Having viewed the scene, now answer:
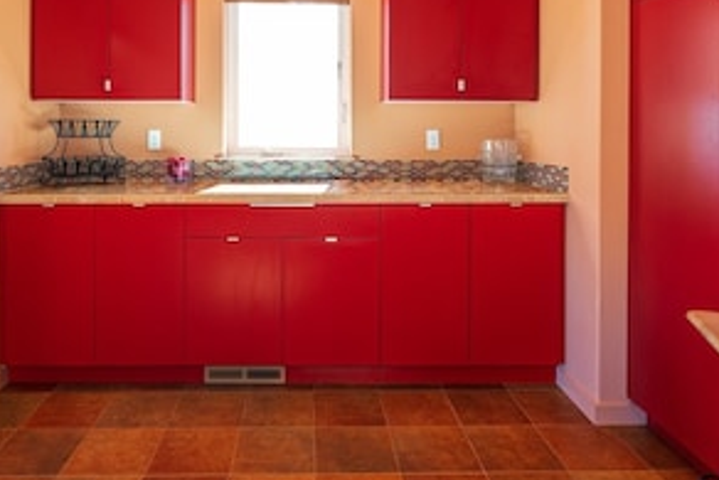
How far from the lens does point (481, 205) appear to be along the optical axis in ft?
9.71

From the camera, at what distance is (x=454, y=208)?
296cm

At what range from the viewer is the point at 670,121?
90.1 inches

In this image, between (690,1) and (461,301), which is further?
(461,301)

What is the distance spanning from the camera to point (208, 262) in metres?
2.94

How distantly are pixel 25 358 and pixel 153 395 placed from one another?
65cm

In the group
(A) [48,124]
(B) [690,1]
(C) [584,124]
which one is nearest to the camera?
(B) [690,1]

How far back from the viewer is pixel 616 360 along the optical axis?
9.17 ft

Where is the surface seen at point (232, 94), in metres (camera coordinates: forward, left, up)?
(3.50, 0.77, 0.90)

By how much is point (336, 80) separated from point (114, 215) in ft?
4.93

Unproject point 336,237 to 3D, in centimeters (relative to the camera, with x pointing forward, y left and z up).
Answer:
(296, 12, 4)

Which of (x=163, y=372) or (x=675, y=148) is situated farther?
(x=163, y=372)

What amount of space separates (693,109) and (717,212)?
0.38 metres

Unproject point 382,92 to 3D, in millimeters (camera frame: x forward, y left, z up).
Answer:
(3241, -125, 842)

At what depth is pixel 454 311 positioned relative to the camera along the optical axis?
304 centimetres

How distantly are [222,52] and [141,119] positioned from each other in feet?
2.05

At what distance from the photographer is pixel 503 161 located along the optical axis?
3.45 m

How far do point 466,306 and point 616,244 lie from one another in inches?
29.5

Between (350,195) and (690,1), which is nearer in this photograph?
(690,1)

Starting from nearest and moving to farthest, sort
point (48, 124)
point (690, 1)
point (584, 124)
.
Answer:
point (690, 1) → point (584, 124) → point (48, 124)

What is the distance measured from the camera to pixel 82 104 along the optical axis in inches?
132

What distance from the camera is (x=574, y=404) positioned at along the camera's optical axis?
300cm

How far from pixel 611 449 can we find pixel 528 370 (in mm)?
591
